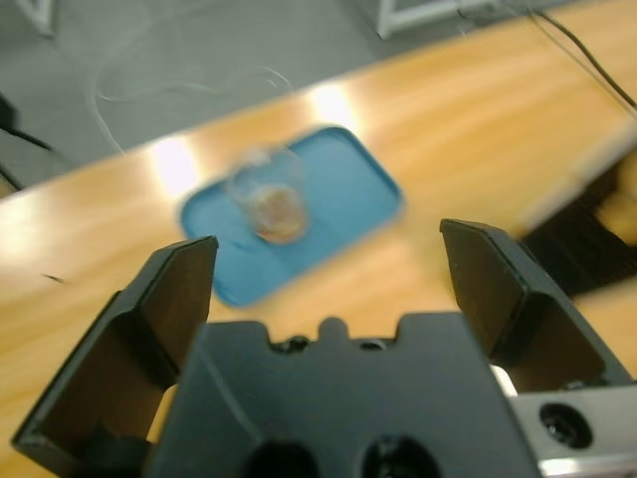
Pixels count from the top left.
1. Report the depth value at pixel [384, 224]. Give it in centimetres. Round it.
Approx. 34 cm.
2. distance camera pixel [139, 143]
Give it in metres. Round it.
Approx. 1.38 m.
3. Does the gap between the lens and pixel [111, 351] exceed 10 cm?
No.
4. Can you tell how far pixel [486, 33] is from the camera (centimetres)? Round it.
Approx. 46 cm.
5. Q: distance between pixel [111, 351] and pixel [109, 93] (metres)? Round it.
Approx. 2.02 m.
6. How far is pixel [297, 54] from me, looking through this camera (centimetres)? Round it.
Approx. 156 cm.
